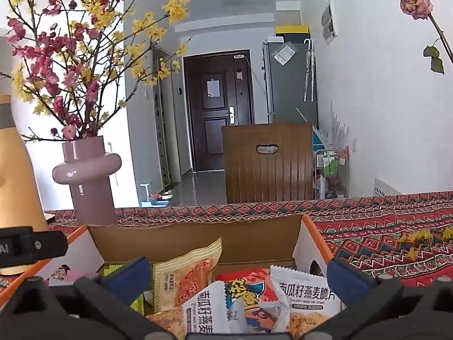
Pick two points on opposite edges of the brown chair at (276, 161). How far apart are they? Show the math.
Actual span ≈ 38.2 cm
Edge pixels: (223, 164), (313, 160)
Span in pixels = sqrt((313 - 223)^2 + (164 - 160)^2) = 90 px
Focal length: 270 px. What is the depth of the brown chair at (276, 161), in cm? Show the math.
Distance from the camera = focal length * actual span / span in pixels = 270 * 38.2 / 90 = 114.6 cm
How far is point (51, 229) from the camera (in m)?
0.541
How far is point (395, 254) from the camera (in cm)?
34.9
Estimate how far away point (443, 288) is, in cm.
6.7
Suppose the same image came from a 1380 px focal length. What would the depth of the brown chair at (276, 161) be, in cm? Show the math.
Distance from the camera = focal length * actual span / span in pixels = 1380 * 38.2 / 90 = 585.7 cm
